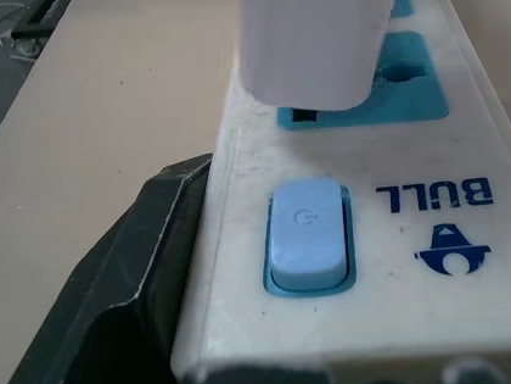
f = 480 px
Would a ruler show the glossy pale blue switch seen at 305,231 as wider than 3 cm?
Nope.
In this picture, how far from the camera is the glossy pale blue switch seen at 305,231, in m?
It's roughly 0.068 m from the lens.
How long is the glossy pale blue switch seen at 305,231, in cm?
around 1.7 cm
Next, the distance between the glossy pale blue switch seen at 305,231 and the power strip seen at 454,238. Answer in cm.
roughly 2.1 cm
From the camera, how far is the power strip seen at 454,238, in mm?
I'd estimate 68 mm.
